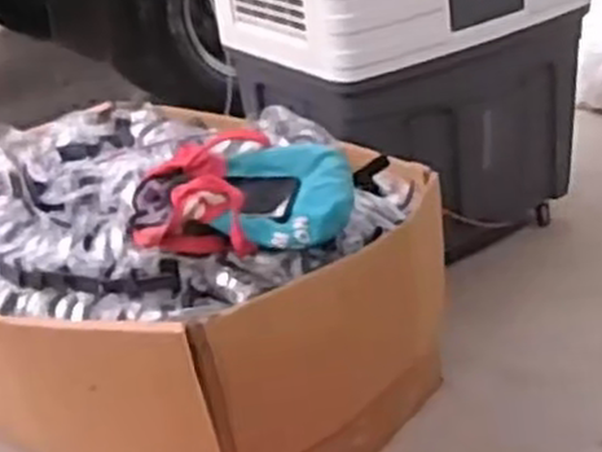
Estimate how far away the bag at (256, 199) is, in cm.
105.5
